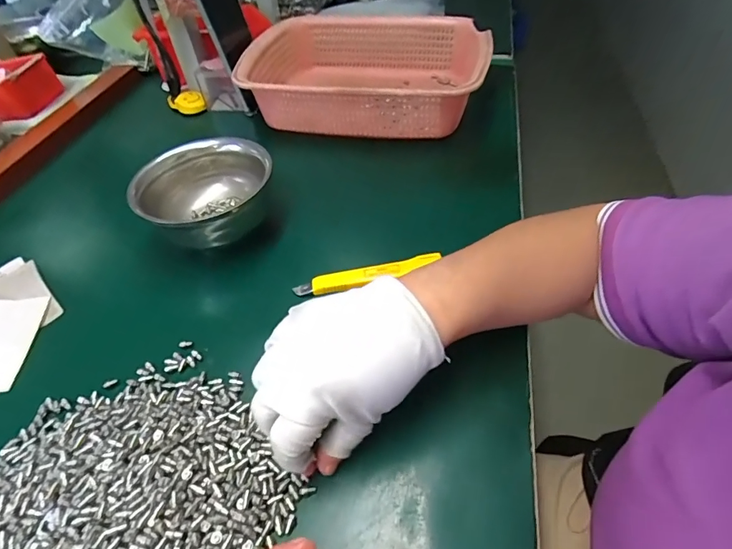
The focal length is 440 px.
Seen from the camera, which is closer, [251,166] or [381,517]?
[381,517]

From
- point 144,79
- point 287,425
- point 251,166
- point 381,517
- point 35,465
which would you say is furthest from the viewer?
point 144,79

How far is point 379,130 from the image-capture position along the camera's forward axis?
514 mm

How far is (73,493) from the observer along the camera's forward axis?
0.267 meters

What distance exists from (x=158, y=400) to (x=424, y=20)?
0.564 meters

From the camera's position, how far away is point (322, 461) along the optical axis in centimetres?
26.3

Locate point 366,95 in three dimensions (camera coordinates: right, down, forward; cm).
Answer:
(0.1, -19.3, 46.8)

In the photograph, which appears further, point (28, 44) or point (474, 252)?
point (28, 44)

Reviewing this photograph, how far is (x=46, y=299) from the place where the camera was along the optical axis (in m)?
0.386

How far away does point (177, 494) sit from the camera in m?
0.255

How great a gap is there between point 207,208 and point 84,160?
0.342 m

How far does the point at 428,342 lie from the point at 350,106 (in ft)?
1.106

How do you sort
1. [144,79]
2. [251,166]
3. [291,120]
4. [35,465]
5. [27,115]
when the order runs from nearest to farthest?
[35,465], [251,166], [291,120], [27,115], [144,79]

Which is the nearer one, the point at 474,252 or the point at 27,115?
the point at 474,252

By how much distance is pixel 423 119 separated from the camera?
49.4 centimetres

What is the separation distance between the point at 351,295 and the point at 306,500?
0.127 meters

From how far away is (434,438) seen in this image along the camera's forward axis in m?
0.285

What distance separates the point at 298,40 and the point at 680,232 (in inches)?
21.23

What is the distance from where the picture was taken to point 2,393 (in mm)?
332

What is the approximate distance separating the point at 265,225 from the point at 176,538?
273 millimetres

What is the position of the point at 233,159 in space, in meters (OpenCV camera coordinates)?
(-0.132, -0.115, 0.436)

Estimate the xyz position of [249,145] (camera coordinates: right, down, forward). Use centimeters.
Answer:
(-11.4, -12.7, 42.8)

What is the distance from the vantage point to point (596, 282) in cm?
33.3
